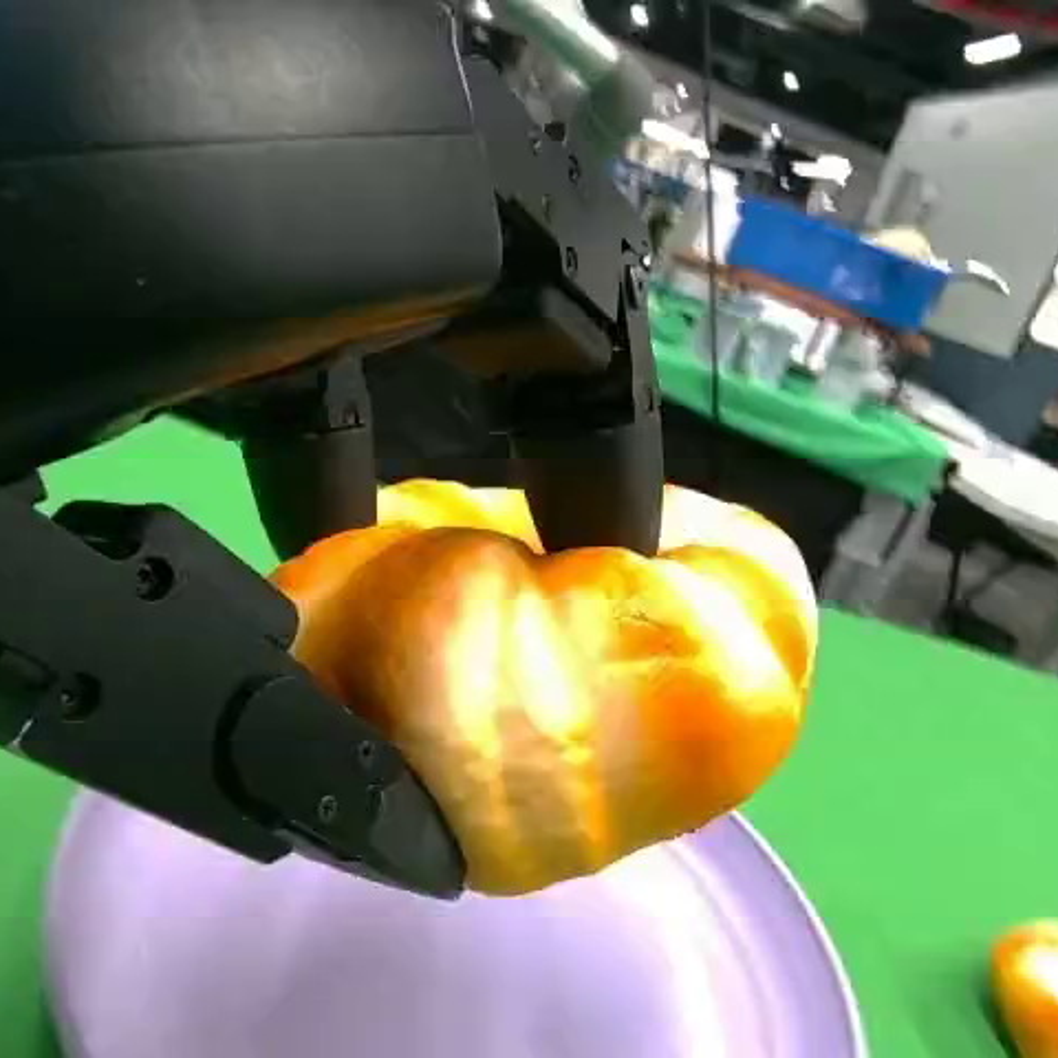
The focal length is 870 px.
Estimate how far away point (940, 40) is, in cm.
522.0
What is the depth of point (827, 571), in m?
0.961
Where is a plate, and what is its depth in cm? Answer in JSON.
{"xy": [463, 968], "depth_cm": 21.5}
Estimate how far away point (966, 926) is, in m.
0.308
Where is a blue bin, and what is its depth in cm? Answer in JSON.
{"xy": [838, 254], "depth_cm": 93.8}
